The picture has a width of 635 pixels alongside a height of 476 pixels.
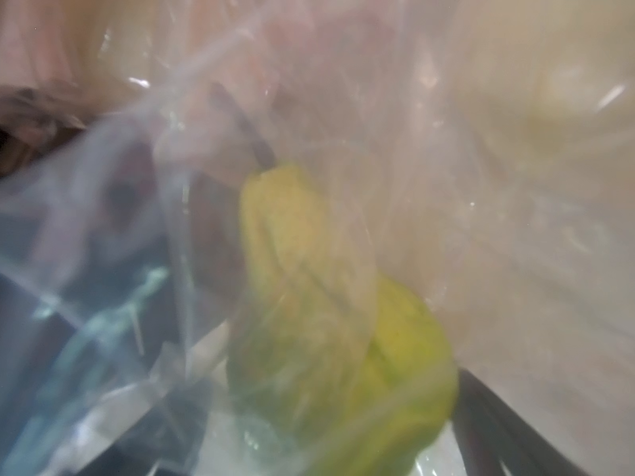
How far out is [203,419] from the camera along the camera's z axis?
8.7 centimetres

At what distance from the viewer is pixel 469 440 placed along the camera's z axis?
87 mm

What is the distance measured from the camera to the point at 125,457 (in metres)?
0.065

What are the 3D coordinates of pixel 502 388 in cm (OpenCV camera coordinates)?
(7.5, 5.7, 10.7)

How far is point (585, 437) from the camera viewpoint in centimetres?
9.9

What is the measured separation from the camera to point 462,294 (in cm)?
10.6

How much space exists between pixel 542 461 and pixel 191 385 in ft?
0.314

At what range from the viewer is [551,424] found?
103mm

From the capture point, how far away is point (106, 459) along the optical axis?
6.4cm

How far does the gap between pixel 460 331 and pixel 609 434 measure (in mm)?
59

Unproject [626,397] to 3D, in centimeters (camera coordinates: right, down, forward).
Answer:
(10.9, 5.3, 9.2)

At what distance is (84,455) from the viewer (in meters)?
0.150

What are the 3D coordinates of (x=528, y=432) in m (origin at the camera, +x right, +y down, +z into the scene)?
(0.053, 0.046, 0.067)

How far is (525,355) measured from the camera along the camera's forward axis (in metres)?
0.102
